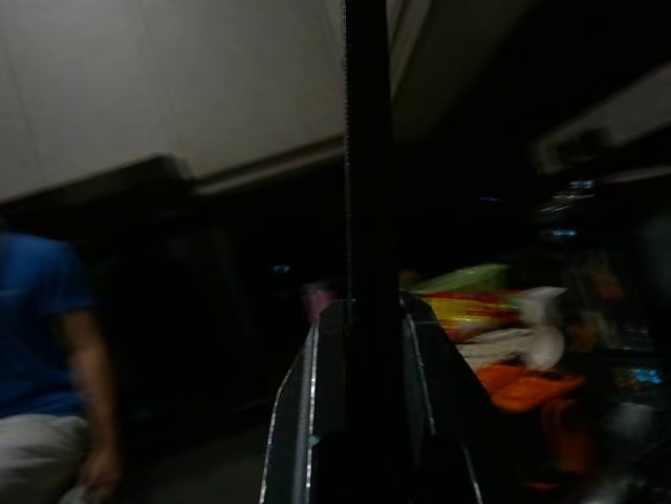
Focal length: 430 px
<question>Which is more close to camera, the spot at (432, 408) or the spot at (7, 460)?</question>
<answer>Looking at the spot at (432, 408) and the spot at (7, 460), what sits nearer the lens is the spot at (432, 408).</answer>
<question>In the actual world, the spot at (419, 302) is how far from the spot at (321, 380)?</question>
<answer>Measured point to point, the spot at (419, 302) and the spot at (321, 380) are 3 cm apart.</answer>
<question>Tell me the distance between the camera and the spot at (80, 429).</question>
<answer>By my estimate, the spot at (80, 429) is 113 cm from the camera.</answer>
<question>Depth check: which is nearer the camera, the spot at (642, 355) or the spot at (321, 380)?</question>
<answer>Depth-wise, of the spot at (642, 355) and the spot at (321, 380), the nearer is the spot at (321, 380).</answer>
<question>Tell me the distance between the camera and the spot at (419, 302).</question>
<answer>Along the camera's viewing axis, the spot at (419, 302) is 9 cm out.</answer>
